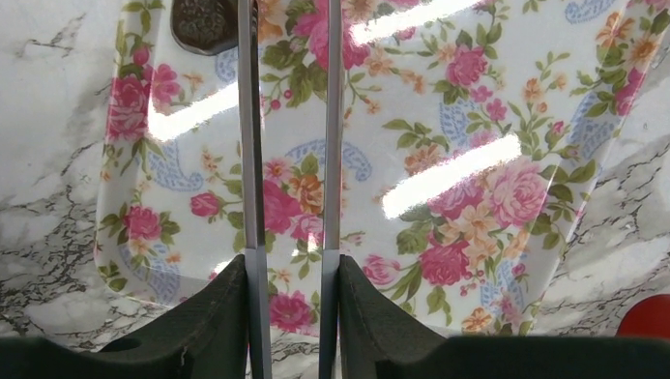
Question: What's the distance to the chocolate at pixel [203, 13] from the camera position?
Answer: 15.8 cm

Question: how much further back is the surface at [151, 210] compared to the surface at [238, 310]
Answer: 7.7 cm

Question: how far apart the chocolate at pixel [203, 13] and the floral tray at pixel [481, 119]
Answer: 12.7 cm

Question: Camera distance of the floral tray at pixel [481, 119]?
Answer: 19.6 cm

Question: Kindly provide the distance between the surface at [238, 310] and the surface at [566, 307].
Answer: 19.8 cm

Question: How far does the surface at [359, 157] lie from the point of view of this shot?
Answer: 19.4 cm

